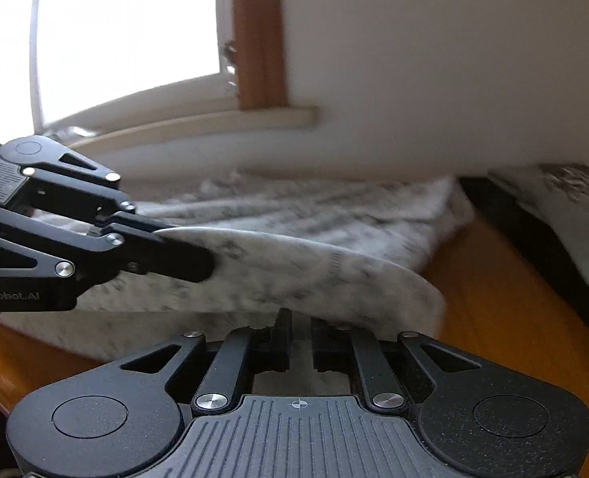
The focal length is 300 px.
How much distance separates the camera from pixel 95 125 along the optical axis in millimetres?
568

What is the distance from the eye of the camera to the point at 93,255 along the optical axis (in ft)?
0.32

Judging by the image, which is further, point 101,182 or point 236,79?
point 236,79

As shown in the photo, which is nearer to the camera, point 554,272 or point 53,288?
point 53,288

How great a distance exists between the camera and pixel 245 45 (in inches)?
14.30

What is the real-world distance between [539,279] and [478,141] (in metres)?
0.27

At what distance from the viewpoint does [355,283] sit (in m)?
0.11

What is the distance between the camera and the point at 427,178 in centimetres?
41.6

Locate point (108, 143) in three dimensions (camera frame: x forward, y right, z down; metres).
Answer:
(0.438, -0.328, -0.168)

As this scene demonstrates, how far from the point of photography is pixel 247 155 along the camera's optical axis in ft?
1.47

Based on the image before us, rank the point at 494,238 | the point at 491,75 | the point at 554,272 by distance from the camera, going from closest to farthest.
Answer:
the point at 554,272
the point at 494,238
the point at 491,75

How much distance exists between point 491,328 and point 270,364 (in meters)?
0.15

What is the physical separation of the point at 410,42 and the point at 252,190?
0.30 metres

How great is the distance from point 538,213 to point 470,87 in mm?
209

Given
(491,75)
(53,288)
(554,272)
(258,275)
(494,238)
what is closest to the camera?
(53,288)

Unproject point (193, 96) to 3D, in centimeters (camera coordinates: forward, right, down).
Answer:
(51.6, -19.8, -27.7)

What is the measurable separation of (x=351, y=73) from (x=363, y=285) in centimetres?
35.9

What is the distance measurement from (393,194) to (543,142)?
0.31 m

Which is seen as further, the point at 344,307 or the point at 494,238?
the point at 494,238

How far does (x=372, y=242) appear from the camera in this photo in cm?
21.6

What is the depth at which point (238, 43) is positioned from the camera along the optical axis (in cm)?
36.4

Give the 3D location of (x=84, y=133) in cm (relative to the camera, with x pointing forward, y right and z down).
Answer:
(51.5, -46.2, -23.3)

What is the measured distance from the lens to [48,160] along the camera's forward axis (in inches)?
4.74
